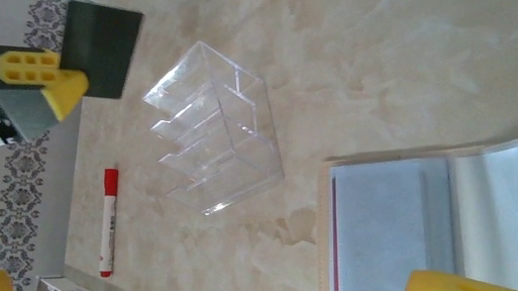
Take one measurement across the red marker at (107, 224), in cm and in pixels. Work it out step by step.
Real size ≈ 14.4 cm
Edges: (105, 277), (111, 169)
Apparent size = √((111 - 105)² + (277 - 169)²) = 108 px
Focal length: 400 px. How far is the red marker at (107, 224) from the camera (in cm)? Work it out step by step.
Depth = focal length · real size / apparent size = 400 · 14.4 / 108 = 53.3 cm
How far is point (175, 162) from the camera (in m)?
0.444
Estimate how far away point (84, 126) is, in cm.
70.6
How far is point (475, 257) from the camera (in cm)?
19.4
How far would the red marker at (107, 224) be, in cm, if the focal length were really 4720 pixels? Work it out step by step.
Depth = focal length · real size / apparent size = 4720 · 14.4 / 108 = 629.3 cm
